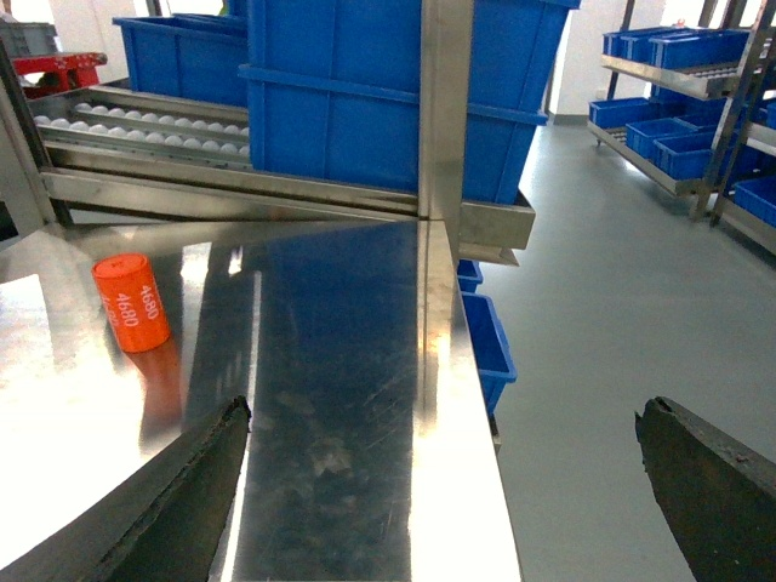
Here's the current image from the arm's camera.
measured depth of the orange capacitor: 42cm.
the orange capacitor tip-to-tip length: 9cm.
